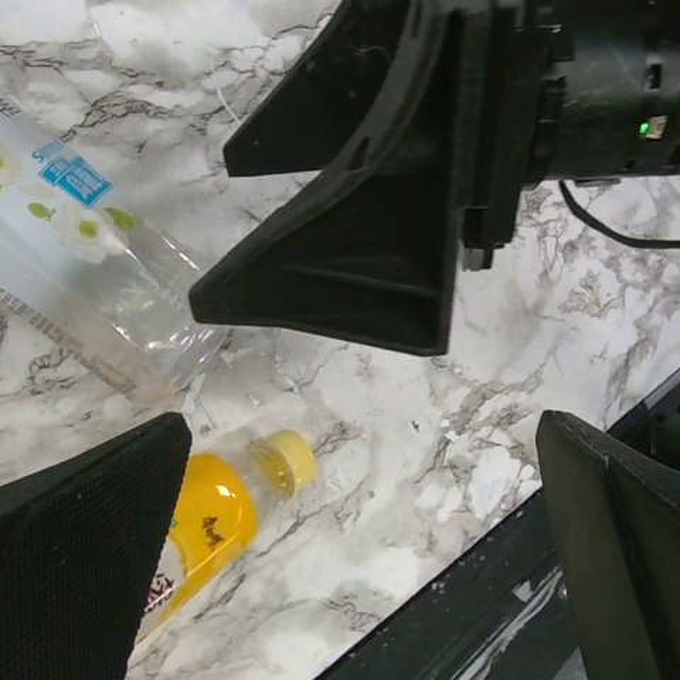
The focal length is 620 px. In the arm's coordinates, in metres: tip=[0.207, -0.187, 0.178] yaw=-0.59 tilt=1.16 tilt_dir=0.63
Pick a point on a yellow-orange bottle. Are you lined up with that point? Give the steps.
Yellow-orange bottle: at (210, 517)
Spot straight below the gripper: (139, 436)
Gap right in the image ≈ 0.014 m
Gap up in the image ≈ -0.032 m
Image right, in the arm's axes = (cos(yaw), sin(yaw)) = (cos(-0.59), sin(-0.59)) = (0.831, -0.556)
Image up, in the arm's axes = (-sin(yaw), cos(yaw)) = (0.556, 0.831)
Move = gap right · image right + gap up · image up = 0.014 · (0.831, -0.556) + (-0.032) · (0.556, 0.831) = (-0.006, -0.034) m
Target = tip + move = (0.207, -0.187) + (-0.006, -0.034) = (0.201, -0.221) m
Distance to move = √((-0.006)² + (-0.034)²) = 0.035 m
Lined up (within 0.02 m)? 0.035 ≥ 0.02, so no
